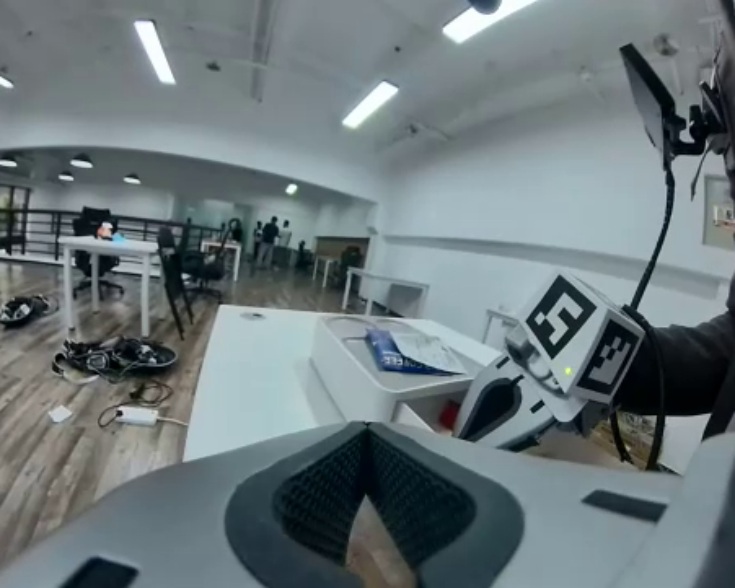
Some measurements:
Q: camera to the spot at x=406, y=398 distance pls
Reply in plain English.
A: The spot at x=406, y=398 lies at roughly 23.1 centimetres from the camera.
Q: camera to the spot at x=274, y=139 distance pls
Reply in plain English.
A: The spot at x=274, y=139 lies at roughly 368.4 centimetres from the camera.
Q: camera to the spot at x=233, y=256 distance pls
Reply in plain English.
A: The spot at x=233, y=256 lies at roughly 479.1 centimetres from the camera.
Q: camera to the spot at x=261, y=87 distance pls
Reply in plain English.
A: The spot at x=261, y=87 lies at roughly 300.0 centimetres from the camera.
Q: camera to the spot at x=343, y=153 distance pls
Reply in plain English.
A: The spot at x=343, y=153 lies at roughly 423.1 centimetres from the camera.
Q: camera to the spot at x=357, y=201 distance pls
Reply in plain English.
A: The spot at x=357, y=201 lies at roughly 554.6 centimetres from the camera.
